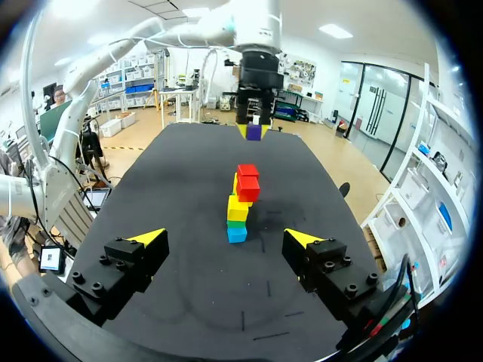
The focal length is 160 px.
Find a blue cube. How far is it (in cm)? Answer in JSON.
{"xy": [237, 234], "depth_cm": 27.0}
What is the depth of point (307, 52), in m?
3.072
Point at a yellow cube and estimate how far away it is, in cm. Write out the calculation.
Location: (237, 213)
Edges: (237, 196), (237, 220)
Size in the image = 220 - 196 = 24 px
True size ≈ 4.0 cm
Distance from the camera = focal length * true size / size in the image = 160 * 4.0 / 24 = 26.7 cm
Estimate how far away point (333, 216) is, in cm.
35.1
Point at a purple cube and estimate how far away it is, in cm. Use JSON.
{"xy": [253, 130], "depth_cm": 32.4}
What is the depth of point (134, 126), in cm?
266.1
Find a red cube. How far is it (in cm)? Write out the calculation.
Location: (247, 186)
Edges: (248, 176), (248, 201)
Size in the image = 201 - 176 = 25 px
True size ≈ 3.9 cm
Distance from the camera = focal length * true size / size in the image = 160 * 3.9 / 25 = 25.0 cm
